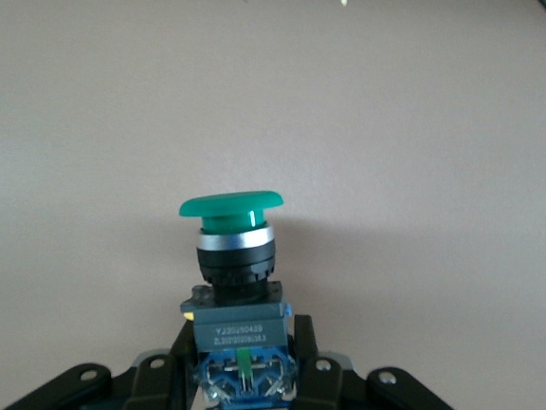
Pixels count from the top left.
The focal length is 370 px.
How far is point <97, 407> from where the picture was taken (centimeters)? 10.4 cm
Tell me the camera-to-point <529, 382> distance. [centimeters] 28.4 cm
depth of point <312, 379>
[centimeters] 11.0 cm
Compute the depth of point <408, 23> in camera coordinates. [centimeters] 29.2 cm
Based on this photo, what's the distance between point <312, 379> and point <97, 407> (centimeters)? 6.2 cm
